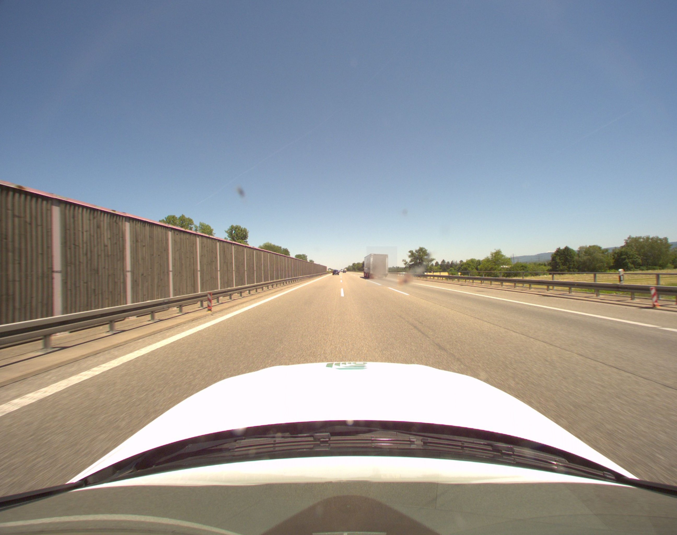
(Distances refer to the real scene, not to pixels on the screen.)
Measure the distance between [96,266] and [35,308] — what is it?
170cm

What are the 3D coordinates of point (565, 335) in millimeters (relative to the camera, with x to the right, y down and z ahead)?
(4794, 1472, 5466)

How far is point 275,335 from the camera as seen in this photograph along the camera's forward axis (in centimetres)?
589

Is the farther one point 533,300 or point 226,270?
point 226,270

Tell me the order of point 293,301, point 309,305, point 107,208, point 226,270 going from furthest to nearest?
point 226,270, point 293,301, point 309,305, point 107,208

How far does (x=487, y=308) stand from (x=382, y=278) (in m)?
27.6

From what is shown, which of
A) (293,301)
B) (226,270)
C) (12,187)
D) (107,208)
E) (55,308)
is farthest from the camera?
(226,270)

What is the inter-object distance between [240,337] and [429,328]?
4453mm

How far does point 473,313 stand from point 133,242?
37.4 feet

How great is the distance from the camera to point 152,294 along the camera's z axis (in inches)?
357

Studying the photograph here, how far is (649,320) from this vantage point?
6832mm

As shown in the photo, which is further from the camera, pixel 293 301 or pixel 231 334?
pixel 293 301

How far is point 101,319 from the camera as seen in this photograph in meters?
5.55

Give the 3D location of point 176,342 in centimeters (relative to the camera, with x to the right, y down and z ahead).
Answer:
(-365, 165, 555)

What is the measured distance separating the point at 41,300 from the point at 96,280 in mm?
1370

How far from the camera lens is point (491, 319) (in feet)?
23.4

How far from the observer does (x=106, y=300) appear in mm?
7315

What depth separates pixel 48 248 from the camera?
5855 mm

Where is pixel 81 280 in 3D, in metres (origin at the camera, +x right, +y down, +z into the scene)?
(-6.82, 0.38, 6.60)

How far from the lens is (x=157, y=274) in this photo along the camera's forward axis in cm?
937

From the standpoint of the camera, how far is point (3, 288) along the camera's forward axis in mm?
5096

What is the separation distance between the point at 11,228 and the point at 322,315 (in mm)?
7299

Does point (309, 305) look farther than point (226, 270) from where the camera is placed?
No
